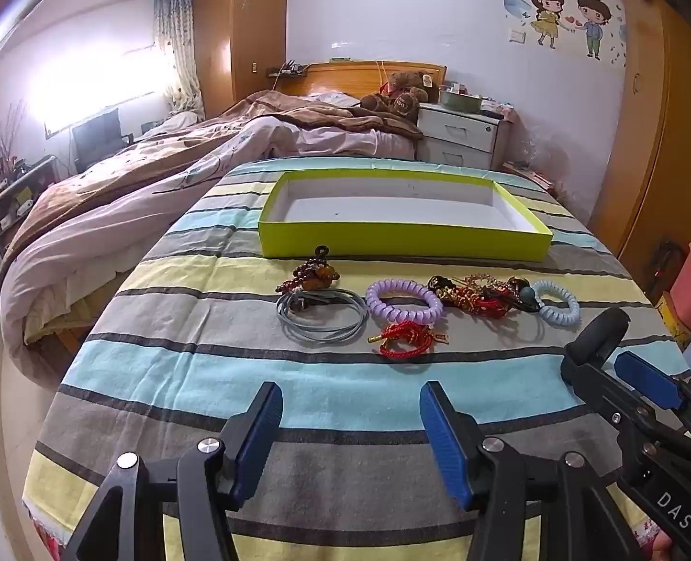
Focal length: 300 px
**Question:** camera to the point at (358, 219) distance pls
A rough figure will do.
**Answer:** 0.31 meters

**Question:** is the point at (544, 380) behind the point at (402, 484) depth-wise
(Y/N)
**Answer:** Y

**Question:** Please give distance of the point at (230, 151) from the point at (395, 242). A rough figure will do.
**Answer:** 0.64 meters

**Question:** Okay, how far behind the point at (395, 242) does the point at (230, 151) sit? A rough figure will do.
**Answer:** 0.44 meters

